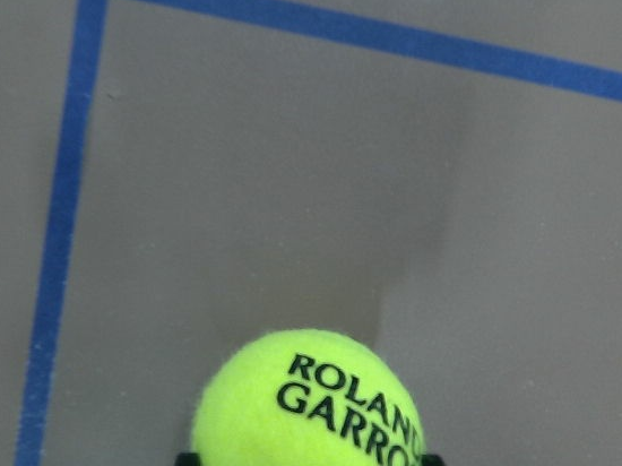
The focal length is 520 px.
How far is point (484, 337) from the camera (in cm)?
20.3
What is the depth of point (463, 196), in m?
0.194
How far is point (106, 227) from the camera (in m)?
0.191
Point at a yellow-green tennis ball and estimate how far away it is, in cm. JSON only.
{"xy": [304, 397], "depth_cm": 13.4}
